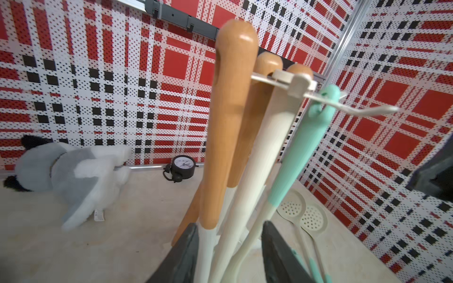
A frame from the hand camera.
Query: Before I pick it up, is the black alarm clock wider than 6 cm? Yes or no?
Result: yes
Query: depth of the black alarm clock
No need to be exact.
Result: ~58 cm
